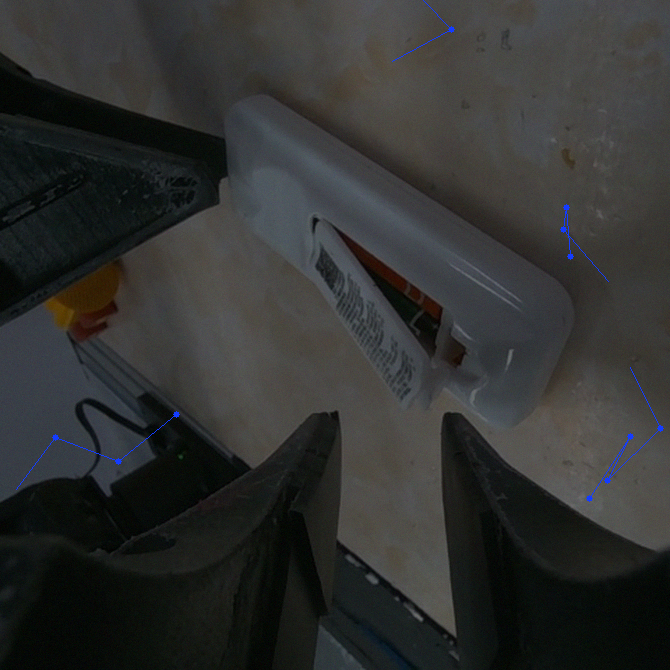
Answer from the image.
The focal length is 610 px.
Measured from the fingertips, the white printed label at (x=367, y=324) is 32 mm away.
